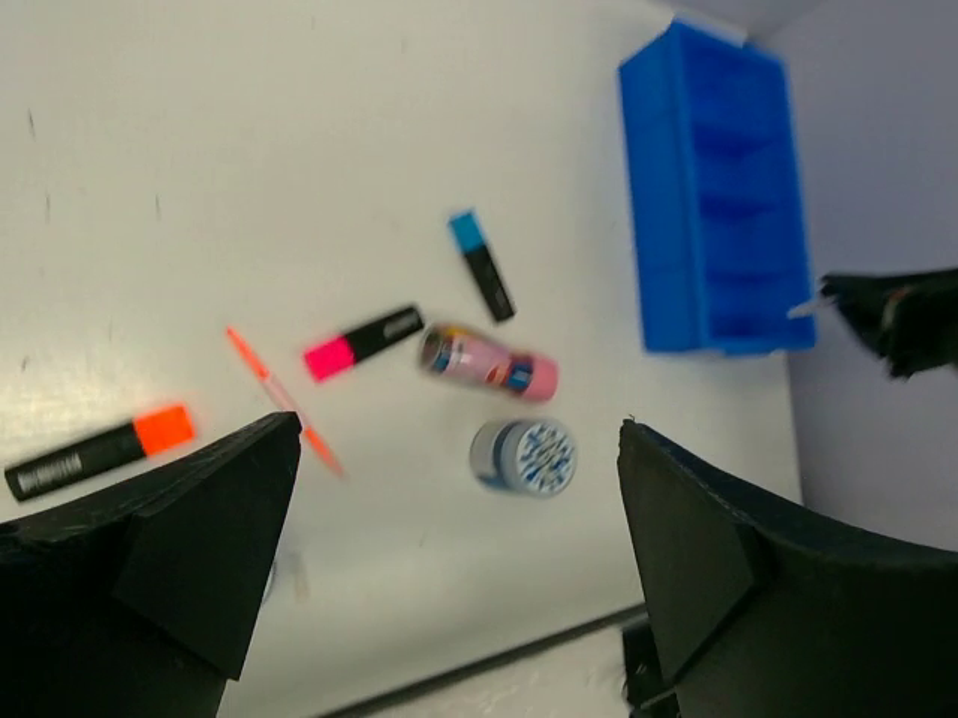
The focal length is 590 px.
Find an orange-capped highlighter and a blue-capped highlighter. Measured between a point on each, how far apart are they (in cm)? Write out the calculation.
Orange-capped highlighter: pixel (154, 433), depth ≈ 38.6 cm
Blue-capped highlighter: pixel (464, 225), depth ≈ 52.8 cm
Difference in the image plane ≈ 26.4 cm
Depth difference = 52.8 - 38.6 = 14.2 cm
Total distance = sqrt(difference in the image plane^2 + depth difference^2) = sqrt(26.4^2 + 14.2^2) = 30.0 cm
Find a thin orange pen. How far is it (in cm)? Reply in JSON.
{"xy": [280, 397], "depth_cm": 44.4}
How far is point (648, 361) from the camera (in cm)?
64.7
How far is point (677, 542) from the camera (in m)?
0.103
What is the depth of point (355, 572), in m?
0.460
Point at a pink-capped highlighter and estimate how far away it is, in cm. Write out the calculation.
Pixel: (337, 355)
Edges: (309, 368), (420, 313)
Span in pixels = sqrt((420 - 309)^2 + (368 - 313)^2) = 124 px
Actual span ≈ 10.4 cm
Depth = focal length * actual span / span in pixels = 590 * 10.4 / 124 = 49.5 cm
